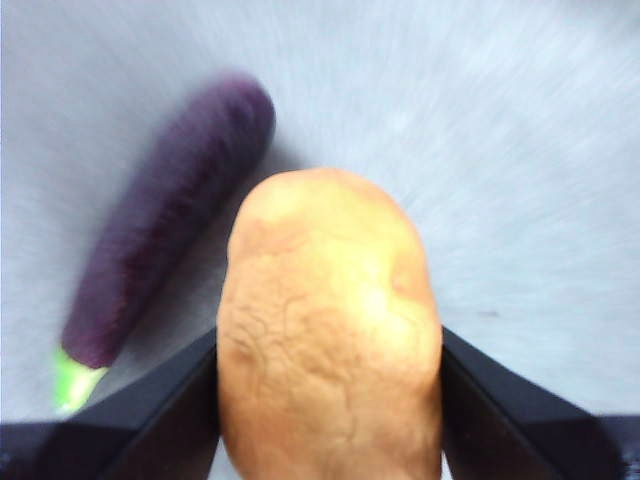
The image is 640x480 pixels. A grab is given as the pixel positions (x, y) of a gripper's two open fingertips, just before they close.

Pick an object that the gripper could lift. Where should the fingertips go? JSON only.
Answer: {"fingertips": [[117, 172], [209, 310]]}

